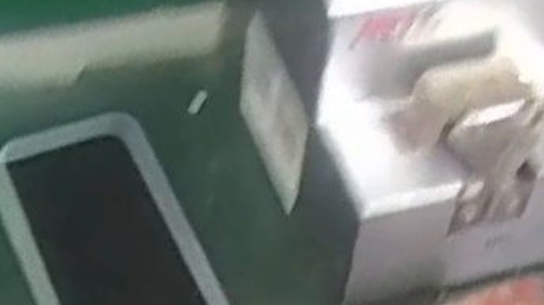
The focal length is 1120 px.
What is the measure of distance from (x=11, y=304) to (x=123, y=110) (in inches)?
4.87

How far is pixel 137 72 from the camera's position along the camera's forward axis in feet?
1.98

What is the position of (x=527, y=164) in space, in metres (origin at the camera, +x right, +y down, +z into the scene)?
(0.111, 0.005, 0.491)

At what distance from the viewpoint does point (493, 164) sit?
486 millimetres

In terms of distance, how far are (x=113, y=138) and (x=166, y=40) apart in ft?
0.27

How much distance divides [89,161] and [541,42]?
0.23 m

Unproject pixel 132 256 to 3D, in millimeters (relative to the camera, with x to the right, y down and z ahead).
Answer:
(-65, 49, 526)

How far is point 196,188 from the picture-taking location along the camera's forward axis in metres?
0.56

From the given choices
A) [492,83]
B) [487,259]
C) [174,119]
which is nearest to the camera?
[492,83]

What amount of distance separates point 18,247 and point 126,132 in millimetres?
84

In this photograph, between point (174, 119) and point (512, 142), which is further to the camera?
point (174, 119)

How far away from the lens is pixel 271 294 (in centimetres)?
53.0

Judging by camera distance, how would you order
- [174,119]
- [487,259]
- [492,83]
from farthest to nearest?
[174,119]
[487,259]
[492,83]

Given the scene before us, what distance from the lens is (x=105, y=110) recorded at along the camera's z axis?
1.897ft

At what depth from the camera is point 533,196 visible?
50.4 cm

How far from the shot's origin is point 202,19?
0.63 metres

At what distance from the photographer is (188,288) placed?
0.52 m

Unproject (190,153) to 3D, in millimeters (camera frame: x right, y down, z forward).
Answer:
(-42, 0, 574)

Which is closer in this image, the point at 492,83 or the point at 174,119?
the point at 492,83

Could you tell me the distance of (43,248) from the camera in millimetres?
524

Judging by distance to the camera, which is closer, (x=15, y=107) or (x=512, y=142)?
(x=512, y=142)

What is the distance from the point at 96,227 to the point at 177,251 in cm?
4.0

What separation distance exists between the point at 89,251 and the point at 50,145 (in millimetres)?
74
